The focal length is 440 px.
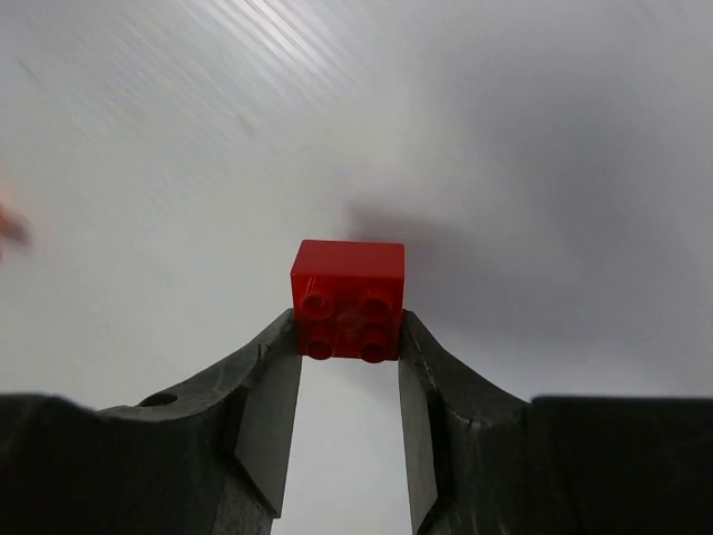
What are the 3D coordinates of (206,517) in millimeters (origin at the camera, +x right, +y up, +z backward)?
(-25, -39, -67)

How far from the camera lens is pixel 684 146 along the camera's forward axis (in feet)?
0.378

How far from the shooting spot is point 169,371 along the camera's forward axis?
21.1 cm

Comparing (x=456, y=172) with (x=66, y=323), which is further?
(x=66, y=323)

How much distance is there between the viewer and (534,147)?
12.2cm

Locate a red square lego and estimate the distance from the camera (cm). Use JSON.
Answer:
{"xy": [348, 299], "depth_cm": 12.5}

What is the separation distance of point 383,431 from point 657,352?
12.0 centimetres

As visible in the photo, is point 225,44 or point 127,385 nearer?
point 225,44

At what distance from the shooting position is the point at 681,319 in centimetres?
14.5

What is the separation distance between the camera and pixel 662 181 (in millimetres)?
121

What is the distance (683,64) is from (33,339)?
0.280m

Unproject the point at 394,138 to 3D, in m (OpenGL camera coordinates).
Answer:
(0.009, 0.037, -0.128)

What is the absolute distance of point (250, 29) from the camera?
0.385 feet

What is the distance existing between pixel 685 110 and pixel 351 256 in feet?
0.313

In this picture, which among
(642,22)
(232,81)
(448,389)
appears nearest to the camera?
(448,389)

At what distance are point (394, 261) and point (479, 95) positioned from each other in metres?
0.051

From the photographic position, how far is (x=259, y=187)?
0.145 m

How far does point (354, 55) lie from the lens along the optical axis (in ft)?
0.383
